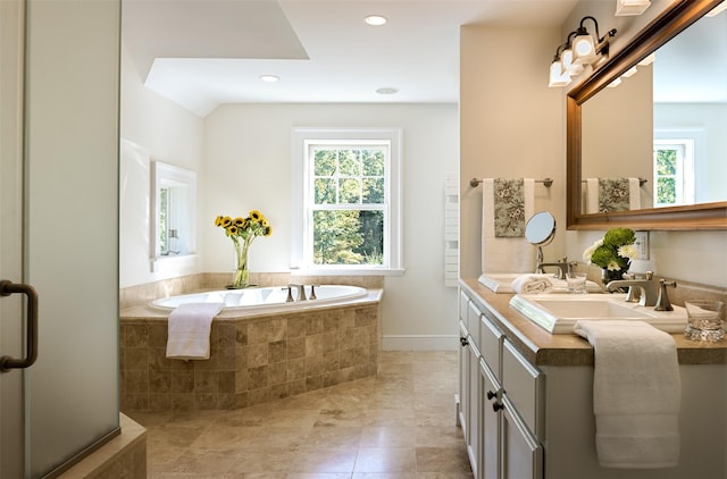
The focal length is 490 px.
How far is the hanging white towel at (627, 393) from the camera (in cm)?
104.9
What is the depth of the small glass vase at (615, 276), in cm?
189.6
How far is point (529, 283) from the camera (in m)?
1.955
